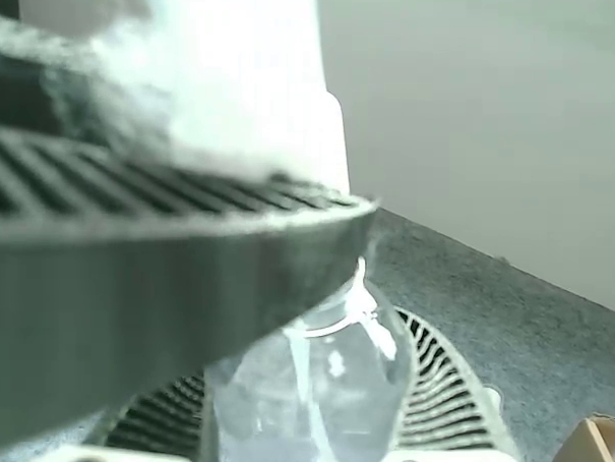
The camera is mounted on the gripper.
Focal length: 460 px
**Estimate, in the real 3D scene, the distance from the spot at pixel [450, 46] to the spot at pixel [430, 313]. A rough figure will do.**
The distance is about 23 cm.

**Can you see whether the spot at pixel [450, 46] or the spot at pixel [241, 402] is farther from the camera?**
The more distant is the spot at pixel [450, 46].

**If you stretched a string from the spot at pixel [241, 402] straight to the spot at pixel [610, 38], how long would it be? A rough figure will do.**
Approximately 40 cm.

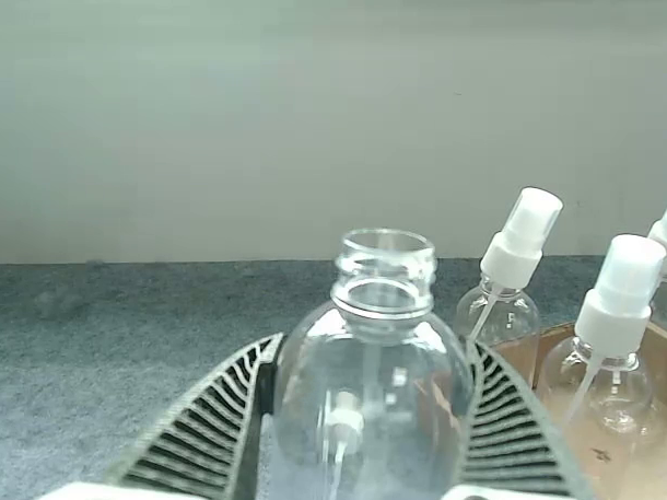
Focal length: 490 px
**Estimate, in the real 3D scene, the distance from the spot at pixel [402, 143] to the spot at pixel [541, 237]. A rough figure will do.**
The distance is about 25 cm.

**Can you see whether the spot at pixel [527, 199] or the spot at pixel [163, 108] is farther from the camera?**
The more distant is the spot at pixel [163, 108].

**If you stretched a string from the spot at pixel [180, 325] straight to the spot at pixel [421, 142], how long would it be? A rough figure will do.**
Approximately 26 cm.

